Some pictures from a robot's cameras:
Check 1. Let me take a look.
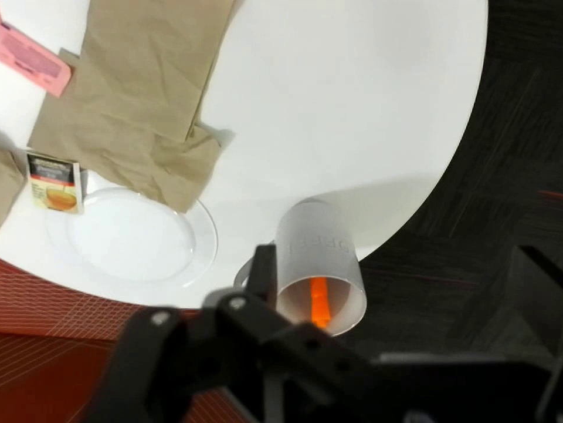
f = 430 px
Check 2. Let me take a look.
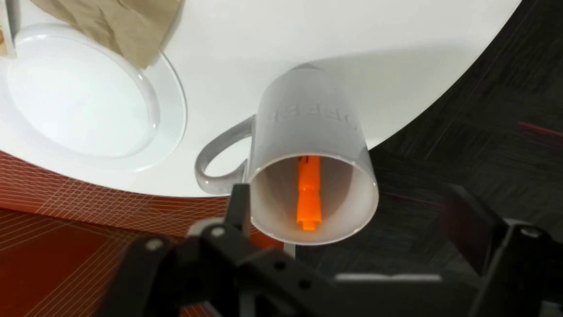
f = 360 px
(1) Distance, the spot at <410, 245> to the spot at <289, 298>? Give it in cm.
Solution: 169.5 cm
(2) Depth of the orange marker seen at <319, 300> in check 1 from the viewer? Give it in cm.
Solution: 44.1 cm
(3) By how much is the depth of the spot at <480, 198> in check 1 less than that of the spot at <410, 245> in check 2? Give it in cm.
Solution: 25.7 cm
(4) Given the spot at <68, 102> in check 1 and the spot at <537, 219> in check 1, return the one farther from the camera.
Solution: the spot at <537, 219> in check 1
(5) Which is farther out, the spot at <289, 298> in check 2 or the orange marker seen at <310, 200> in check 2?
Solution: the orange marker seen at <310, 200> in check 2
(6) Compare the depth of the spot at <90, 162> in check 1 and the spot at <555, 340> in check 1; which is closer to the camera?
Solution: the spot at <555, 340> in check 1
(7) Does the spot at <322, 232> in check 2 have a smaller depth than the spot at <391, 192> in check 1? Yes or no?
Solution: yes
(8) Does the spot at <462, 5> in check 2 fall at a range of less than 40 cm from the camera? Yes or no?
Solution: yes
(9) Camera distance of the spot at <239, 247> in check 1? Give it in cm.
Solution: 51.3 cm
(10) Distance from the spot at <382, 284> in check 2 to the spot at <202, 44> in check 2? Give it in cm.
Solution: 24.8 cm
